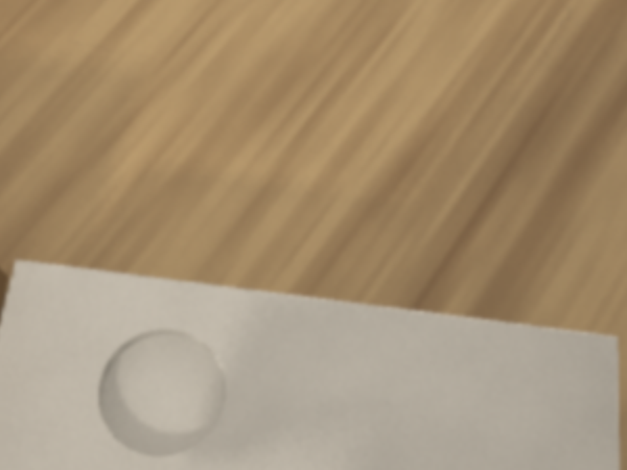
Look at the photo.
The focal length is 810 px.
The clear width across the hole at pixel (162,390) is 1 inch.
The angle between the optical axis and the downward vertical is 22°.
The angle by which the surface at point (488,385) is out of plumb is 90°.
